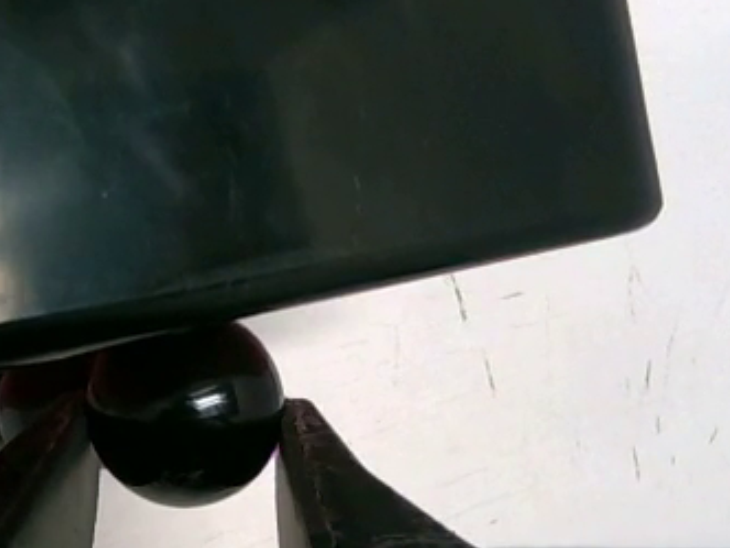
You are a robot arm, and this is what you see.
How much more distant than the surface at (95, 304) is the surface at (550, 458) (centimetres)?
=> around 30.9 centimeters
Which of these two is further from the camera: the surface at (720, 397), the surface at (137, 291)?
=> the surface at (720, 397)
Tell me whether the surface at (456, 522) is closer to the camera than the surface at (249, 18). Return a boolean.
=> false
